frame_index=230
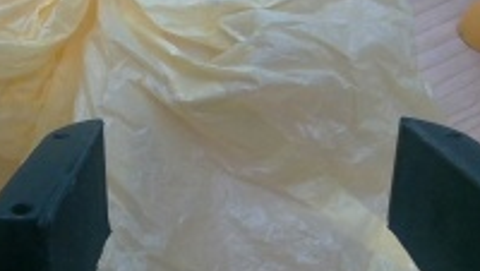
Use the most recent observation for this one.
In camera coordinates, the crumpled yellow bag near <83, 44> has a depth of 14.3 centimeters.
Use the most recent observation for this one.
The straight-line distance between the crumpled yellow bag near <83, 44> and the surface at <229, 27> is 4.1 centimeters.
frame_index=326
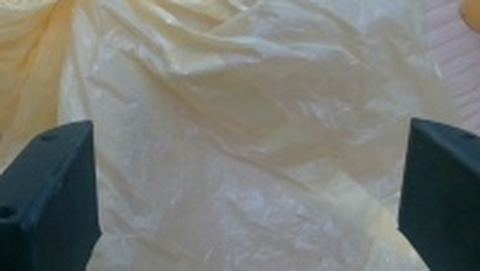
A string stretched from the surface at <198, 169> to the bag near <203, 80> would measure 2.4 centimeters.
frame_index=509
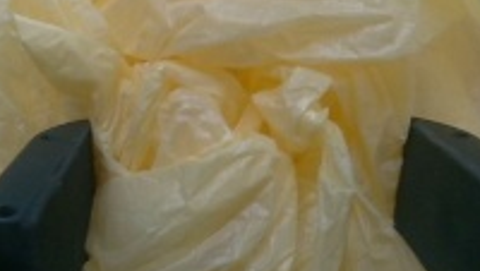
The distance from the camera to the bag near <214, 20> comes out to 10.2 centimeters.
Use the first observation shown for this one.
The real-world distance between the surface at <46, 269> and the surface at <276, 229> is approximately 10.0 centimeters.
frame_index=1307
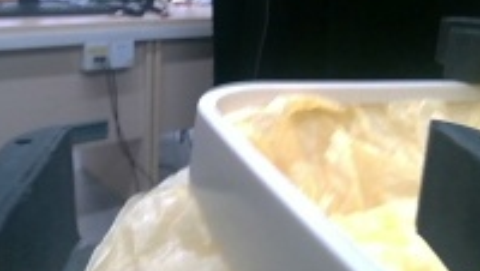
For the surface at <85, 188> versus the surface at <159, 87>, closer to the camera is the surface at <159, 87>.
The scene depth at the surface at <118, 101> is 165.8 centimeters.
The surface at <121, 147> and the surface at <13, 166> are 173.6 centimeters apart.
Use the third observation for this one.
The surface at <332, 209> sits 9.7 centimeters from the camera.
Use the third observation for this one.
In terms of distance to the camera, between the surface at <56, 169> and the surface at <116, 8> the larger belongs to the surface at <116, 8>.
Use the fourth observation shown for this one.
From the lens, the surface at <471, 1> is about 122.6 centimeters away.
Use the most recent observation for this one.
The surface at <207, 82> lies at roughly 185.1 centimeters from the camera.
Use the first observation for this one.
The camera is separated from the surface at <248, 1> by 14.5 centimeters.
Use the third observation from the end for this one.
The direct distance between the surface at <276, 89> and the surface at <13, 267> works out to 8.6 centimeters.
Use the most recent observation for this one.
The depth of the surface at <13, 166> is 8.1 centimeters.
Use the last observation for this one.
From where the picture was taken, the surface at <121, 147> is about 177.6 centimeters away.
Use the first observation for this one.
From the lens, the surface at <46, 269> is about 6.6 centimeters away.
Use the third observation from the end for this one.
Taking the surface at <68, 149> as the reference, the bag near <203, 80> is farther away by 4.7 centimeters.
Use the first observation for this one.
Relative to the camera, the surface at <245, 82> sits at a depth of 14.0 centimeters.
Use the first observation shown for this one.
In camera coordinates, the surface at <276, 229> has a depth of 15.9 centimeters.
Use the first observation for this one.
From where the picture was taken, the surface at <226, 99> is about 14.1 centimeters away.
